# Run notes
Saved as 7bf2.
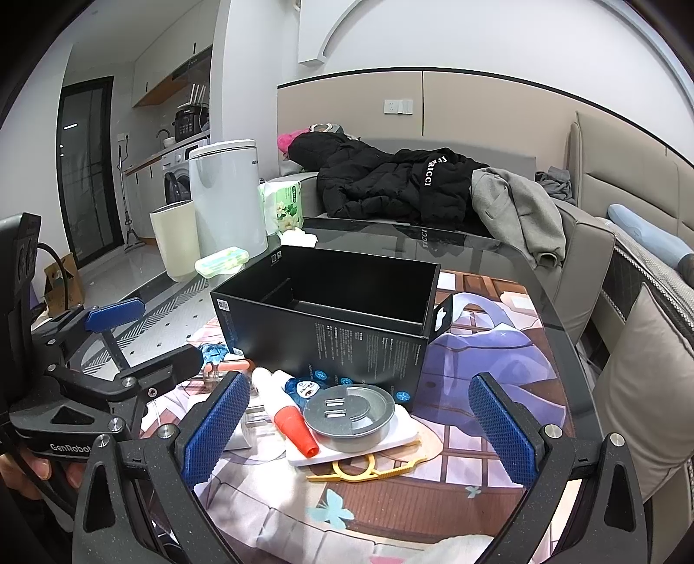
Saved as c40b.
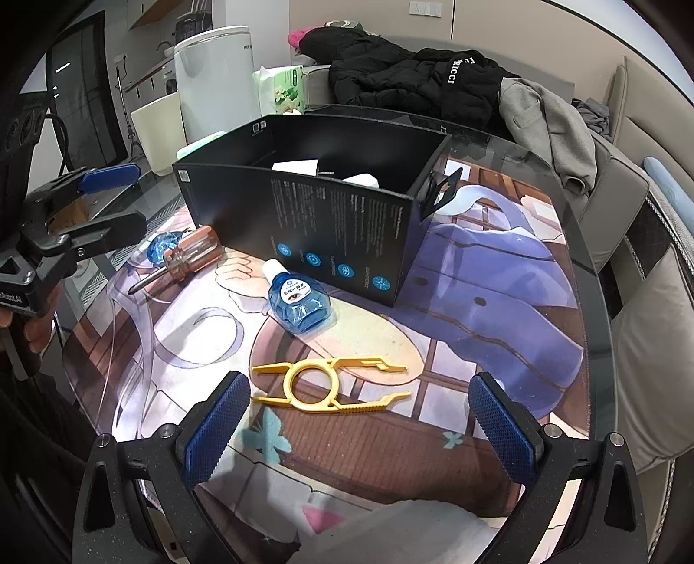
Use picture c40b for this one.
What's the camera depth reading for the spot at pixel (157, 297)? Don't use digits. Sixteen centimetres.
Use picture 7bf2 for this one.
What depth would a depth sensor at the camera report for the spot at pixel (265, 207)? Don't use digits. Fifty-two centimetres.
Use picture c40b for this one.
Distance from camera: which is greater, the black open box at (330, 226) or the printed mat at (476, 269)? The printed mat.
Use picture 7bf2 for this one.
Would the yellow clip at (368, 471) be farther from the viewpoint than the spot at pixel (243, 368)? No.
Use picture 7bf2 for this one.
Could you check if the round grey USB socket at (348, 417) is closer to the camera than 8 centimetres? No.
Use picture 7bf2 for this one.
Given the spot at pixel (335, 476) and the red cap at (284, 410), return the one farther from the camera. The red cap at (284, 410).
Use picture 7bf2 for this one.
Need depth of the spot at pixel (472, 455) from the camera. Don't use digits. Fifteen centimetres.
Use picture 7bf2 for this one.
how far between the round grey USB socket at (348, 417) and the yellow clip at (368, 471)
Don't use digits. Four centimetres.
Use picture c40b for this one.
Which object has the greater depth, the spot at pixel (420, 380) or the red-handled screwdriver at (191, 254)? The red-handled screwdriver at (191, 254).
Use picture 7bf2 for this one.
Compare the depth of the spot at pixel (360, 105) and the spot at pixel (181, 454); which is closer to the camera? The spot at pixel (181, 454).
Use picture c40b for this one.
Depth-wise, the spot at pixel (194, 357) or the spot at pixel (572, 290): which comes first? The spot at pixel (194, 357).
